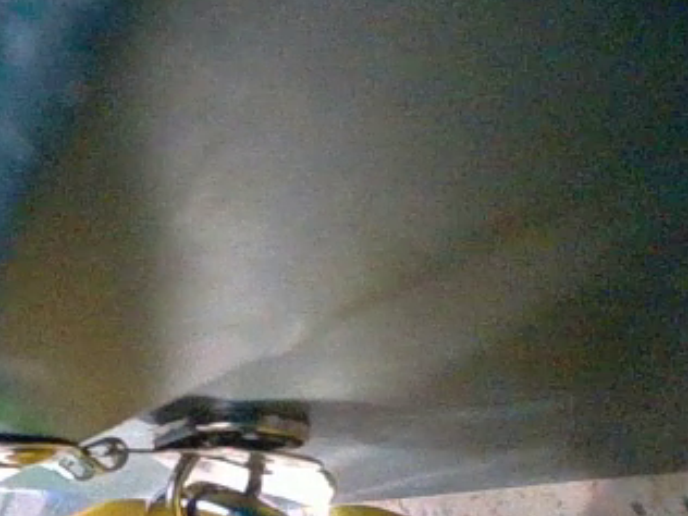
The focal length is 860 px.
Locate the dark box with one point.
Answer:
(445, 90)

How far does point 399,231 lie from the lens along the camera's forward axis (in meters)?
0.048

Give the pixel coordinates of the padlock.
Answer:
(286, 510)

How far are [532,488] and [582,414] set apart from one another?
0.034m

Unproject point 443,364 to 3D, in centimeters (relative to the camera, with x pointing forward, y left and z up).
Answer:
(6.7, -0.7, -0.8)

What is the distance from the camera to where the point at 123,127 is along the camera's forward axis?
0.123ft

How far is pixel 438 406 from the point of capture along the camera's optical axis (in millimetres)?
78

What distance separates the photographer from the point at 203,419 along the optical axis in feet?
0.264

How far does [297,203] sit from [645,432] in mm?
50

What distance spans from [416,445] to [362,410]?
0.048 ft

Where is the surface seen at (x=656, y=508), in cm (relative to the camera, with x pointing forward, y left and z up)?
(9.3, -3.2, -2.6)

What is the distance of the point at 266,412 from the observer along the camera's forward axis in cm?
7.9

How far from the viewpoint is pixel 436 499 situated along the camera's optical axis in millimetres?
124

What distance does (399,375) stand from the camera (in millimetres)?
70

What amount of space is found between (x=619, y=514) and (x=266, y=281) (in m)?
0.061

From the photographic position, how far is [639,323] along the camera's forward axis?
5.8 cm

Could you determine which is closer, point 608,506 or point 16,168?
point 16,168

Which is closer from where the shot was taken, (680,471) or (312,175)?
(312,175)

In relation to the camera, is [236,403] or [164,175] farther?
[236,403]
